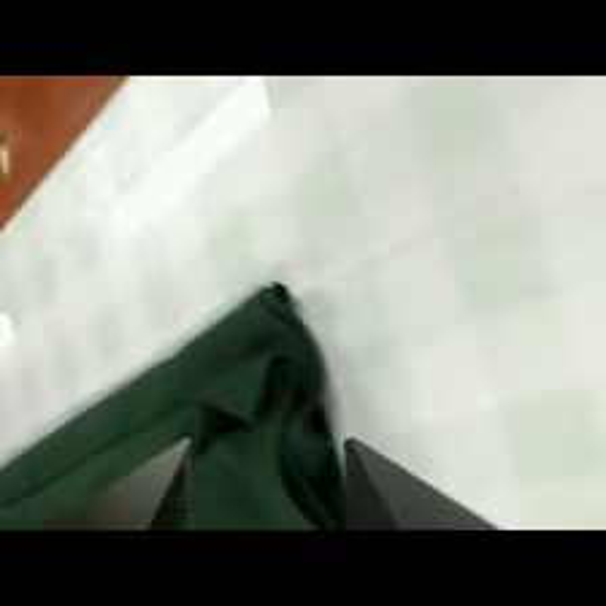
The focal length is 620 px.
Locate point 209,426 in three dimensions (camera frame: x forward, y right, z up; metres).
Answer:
(0.386, -0.033, -0.056)

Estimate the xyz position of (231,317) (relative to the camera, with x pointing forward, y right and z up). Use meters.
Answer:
(0.376, -0.019, 0.011)

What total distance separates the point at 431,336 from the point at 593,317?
0.236ft

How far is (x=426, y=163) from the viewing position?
0.954ft

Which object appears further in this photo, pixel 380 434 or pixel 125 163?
pixel 125 163

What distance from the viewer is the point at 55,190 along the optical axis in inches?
20.53

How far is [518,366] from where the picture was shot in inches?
10.75

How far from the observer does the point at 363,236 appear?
31.9 cm

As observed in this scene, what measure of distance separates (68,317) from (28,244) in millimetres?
92

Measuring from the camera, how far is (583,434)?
25.9 centimetres

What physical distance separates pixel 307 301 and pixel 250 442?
0.286 ft

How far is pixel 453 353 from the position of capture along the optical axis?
0.961 ft

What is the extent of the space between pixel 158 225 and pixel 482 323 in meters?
0.241

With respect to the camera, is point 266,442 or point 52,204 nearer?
point 266,442

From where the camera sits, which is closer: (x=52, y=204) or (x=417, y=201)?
(x=417, y=201)

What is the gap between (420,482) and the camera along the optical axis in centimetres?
15.9

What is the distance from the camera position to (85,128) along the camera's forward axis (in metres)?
0.475

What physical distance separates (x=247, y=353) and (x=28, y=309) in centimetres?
29.3

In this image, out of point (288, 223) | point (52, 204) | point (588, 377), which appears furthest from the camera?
point (52, 204)

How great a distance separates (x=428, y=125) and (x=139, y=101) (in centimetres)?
23.1

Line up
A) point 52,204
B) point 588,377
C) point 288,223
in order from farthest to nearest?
point 52,204 → point 288,223 → point 588,377

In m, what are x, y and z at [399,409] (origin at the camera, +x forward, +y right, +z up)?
(0.317, 0.070, -0.038)

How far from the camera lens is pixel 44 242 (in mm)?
540
